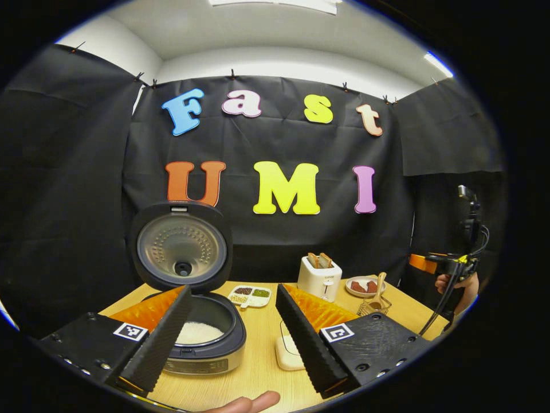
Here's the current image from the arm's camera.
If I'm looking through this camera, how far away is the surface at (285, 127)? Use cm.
91.9 cm
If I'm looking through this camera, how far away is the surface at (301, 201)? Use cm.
92.2 cm
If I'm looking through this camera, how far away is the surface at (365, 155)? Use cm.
97.9 cm
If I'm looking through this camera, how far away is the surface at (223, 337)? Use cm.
22.6 cm
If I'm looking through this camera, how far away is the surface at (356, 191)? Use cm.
95.6 cm
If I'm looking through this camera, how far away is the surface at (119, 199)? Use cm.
68.4 cm
